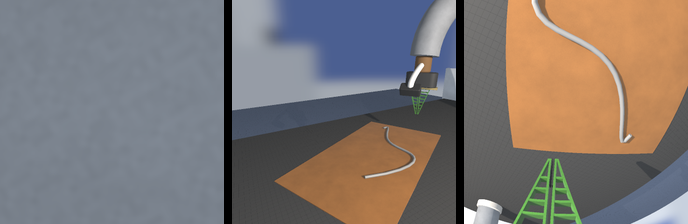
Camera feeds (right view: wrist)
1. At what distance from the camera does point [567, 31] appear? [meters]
0.147 meters.
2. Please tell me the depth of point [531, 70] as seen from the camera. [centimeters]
16.8 centimeters.
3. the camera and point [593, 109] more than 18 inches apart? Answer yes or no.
No.
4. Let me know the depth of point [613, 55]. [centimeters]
16.7 centimeters.
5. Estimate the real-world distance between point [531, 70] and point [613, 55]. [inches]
3.9 inches.
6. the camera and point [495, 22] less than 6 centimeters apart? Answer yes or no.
No.
